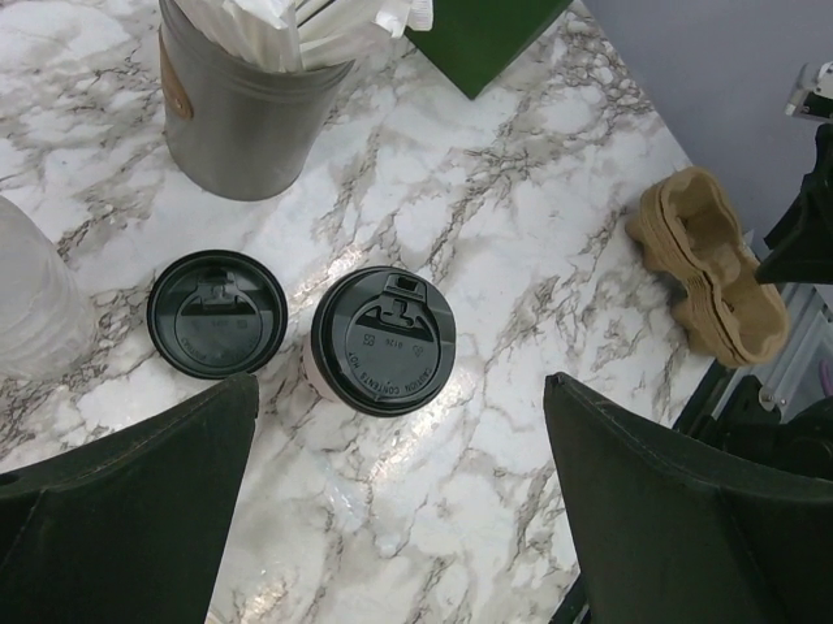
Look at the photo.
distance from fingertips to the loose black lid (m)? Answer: 0.255
